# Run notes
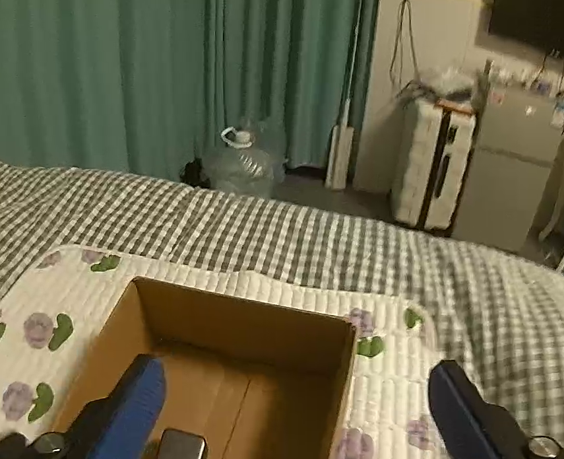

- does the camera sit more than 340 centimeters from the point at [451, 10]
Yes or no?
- no
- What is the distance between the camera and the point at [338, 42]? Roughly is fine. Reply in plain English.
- The depth is 201 centimeters.
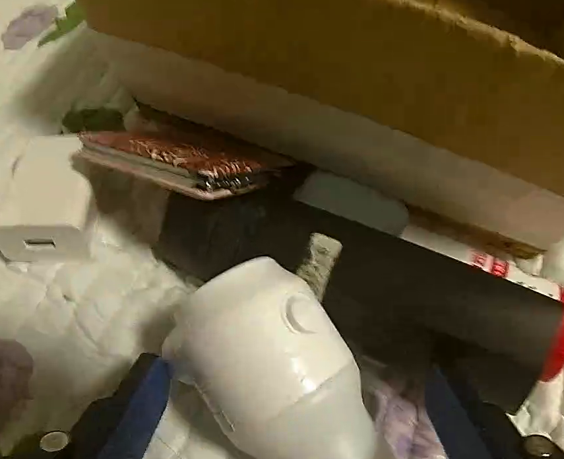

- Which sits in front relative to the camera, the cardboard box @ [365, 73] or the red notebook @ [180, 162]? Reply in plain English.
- That would be the cardboard box.
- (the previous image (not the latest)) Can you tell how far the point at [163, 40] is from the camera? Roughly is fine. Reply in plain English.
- Approximately 173 centimeters.
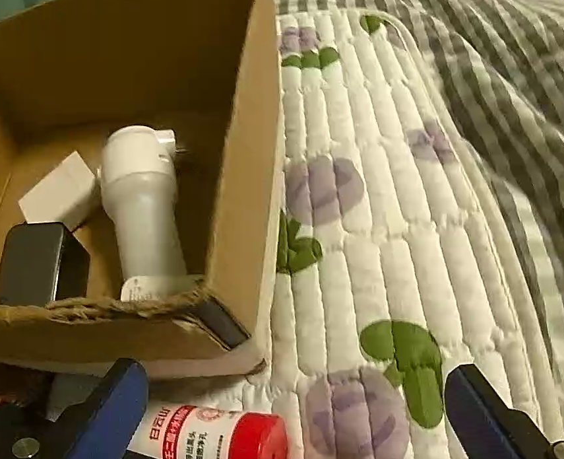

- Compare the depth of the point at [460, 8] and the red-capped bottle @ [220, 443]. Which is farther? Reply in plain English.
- The point at [460, 8], by depth.
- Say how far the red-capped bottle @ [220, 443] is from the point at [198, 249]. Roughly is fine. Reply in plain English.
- Approximately 11 centimeters.
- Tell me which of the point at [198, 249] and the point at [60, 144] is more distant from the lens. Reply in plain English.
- It's the point at [60, 144].
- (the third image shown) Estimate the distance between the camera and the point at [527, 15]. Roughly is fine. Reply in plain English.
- 25 centimeters or so.
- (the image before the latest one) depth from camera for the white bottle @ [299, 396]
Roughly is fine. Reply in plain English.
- Its depth is about 9 centimeters.
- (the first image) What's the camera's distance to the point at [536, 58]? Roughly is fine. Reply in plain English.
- Roughly 165 centimeters from the viewpoint.
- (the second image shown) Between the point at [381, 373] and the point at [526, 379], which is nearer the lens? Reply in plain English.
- The point at [526, 379], I think.
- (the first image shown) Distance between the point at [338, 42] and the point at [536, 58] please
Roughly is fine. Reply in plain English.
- Around 106 centimeters, point to point.
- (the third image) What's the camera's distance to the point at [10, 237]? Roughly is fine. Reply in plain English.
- The point at [10, 237] sits about 19 centimeters away.
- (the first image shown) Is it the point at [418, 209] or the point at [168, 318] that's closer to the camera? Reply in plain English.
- The point at [168, 318], it seems.
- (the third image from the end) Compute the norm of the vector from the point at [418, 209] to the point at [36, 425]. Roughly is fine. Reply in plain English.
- I get 179 centimeters.
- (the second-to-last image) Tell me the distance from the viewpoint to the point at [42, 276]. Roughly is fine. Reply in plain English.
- That's 14 centimeters.
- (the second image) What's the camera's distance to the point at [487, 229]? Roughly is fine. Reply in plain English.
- Around 15 centimeters.
